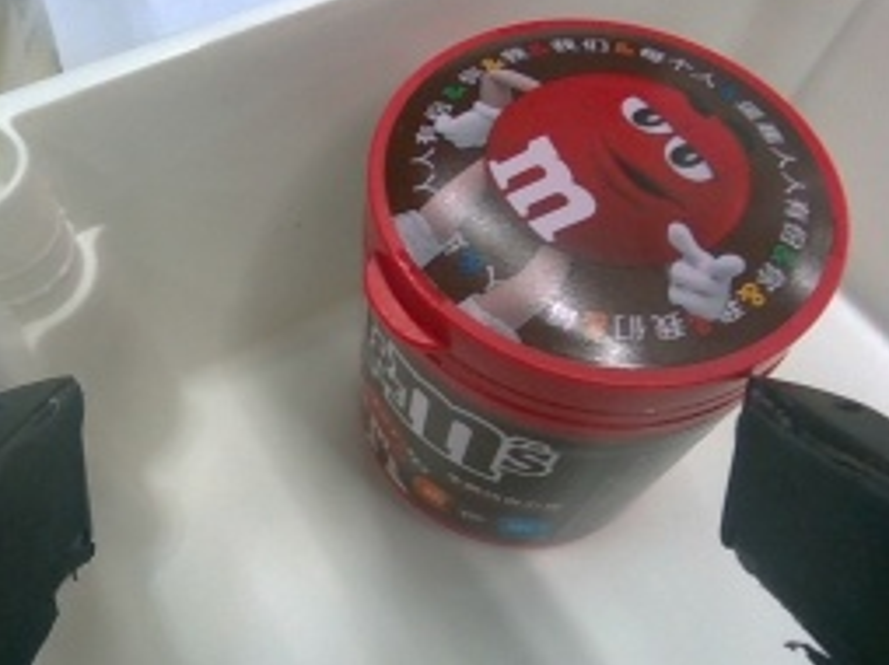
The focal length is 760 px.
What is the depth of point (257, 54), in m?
0.113
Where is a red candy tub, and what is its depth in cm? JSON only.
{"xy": [600, 281], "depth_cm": 9.3}
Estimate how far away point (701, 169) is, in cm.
10.0
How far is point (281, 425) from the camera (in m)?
0.165
